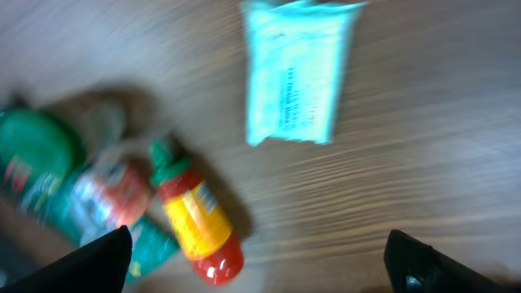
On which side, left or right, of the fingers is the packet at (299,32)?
right
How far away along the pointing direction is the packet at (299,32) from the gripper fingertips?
~15.3 cm
